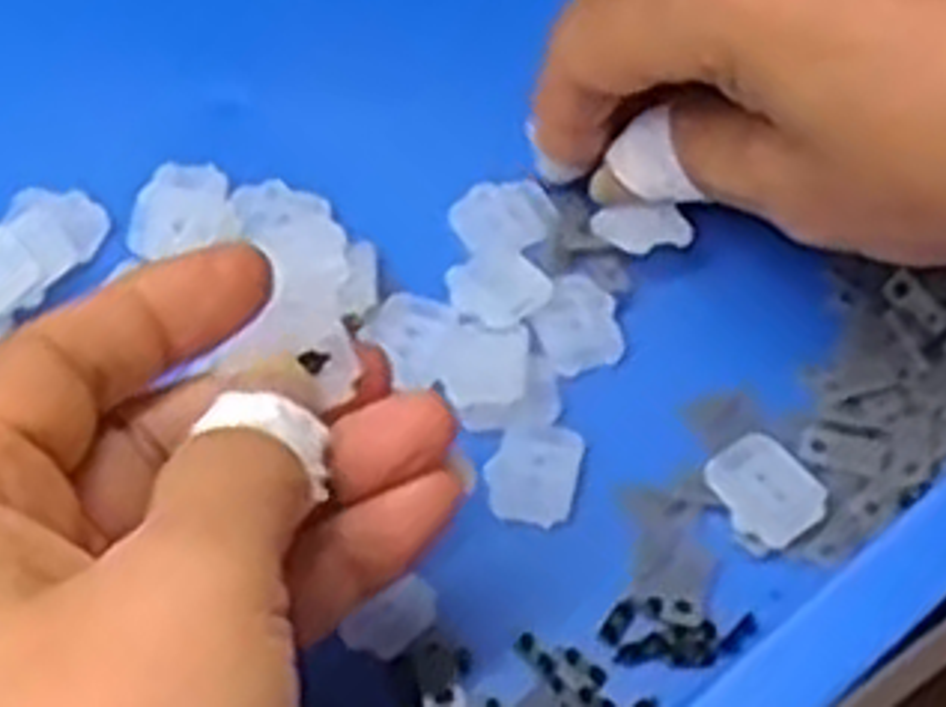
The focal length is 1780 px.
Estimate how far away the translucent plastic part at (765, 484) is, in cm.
33.3
